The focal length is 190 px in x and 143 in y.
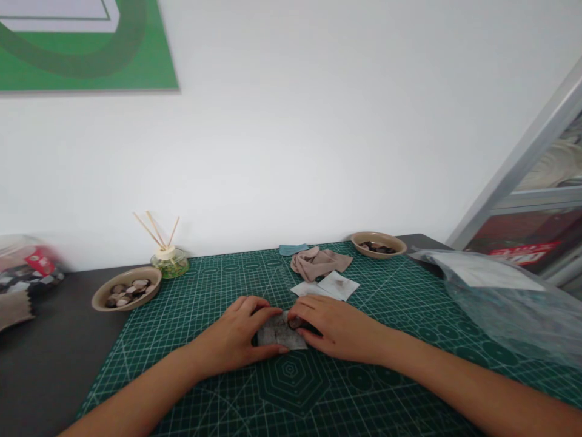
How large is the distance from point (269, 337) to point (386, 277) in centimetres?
28.1

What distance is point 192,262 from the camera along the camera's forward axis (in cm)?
42.5

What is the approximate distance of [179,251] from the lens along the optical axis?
381 mm

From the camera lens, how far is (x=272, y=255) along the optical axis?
47.5 cm

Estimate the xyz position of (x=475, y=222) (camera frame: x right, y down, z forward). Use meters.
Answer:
(0.508, 0.016, 0.638)

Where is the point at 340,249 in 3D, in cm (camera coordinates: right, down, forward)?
(12.3, 10.7, 52.0)

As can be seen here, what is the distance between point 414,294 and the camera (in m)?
0.390

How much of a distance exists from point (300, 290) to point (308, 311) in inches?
3.77

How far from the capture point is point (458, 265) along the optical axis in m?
0.428

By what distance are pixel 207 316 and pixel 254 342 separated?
0.093 metres

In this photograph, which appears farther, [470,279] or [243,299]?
[470,279]

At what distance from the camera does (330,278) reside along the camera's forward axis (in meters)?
0.406

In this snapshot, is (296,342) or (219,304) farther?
(219,304)

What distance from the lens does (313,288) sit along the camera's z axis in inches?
14.89

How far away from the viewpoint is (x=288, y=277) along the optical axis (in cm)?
40.5

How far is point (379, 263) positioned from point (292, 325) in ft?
0.920

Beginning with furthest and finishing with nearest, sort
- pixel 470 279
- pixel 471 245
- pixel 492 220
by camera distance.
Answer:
pixel 492 220 > pixel 471 245 > pixel 470 279

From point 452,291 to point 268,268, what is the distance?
336 millimetres

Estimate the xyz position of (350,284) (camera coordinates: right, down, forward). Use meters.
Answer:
(0.114, 0.174, 0.401)

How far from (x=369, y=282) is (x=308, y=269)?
0.125m

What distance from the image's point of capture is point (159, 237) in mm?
354

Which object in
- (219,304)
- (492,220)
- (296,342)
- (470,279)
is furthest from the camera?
(492,220)

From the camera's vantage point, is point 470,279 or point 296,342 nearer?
point 296,342
